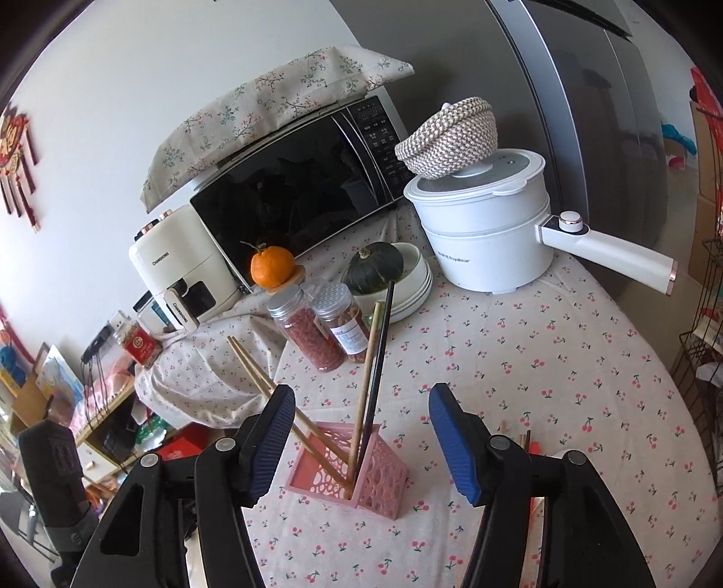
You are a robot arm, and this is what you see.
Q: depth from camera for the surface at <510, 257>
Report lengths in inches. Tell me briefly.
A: Looks like 13.6 inches.
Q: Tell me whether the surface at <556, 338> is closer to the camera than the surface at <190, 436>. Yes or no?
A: yes
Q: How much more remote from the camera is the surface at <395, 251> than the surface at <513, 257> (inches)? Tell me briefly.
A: 4.4 inches, approximately.
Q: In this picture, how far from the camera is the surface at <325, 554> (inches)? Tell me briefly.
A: About 8.9 inches.
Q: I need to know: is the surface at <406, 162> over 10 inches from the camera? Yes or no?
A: yes
